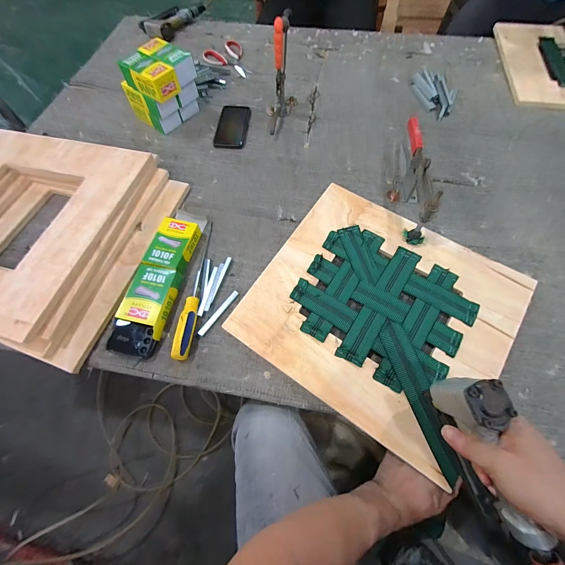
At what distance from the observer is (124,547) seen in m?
0.76

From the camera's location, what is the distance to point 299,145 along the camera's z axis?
0.70 meters

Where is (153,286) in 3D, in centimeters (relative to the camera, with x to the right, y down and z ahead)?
(-23.8, 0.7, 50.7)

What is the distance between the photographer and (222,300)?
1.719 ft

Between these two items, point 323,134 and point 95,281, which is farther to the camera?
point 323,134

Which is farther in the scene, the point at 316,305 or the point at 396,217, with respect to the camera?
the point at 396,217

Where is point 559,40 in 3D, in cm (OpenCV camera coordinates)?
(87.2, -76.3, 86.7)

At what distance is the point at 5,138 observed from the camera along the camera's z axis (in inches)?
24.87

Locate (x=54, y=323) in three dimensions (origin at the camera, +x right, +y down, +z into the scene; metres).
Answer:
(-0.386, 0.070, 0.466)

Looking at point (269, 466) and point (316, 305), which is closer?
point (269, 466)

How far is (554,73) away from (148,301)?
123.7 centimetres

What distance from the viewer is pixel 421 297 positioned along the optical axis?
50.6 cm

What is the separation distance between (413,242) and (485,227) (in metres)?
0.18

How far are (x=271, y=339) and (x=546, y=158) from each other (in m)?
0.79

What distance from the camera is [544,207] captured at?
1.962 ft

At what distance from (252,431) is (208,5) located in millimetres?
2434

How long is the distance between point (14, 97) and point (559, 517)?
1.75 m

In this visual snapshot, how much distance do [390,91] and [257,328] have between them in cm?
79.0

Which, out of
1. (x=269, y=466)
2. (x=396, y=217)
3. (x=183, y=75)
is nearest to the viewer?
(x=269, y=466)

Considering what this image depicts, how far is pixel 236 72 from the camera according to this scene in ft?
2.79

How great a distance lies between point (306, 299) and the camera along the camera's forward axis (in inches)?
19.92

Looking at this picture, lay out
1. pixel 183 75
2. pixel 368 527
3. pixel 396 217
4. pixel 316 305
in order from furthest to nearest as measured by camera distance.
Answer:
pixel 183 75, pixel 396 217, pixel 316 305, pixel 368 527

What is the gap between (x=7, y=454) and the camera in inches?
35.53
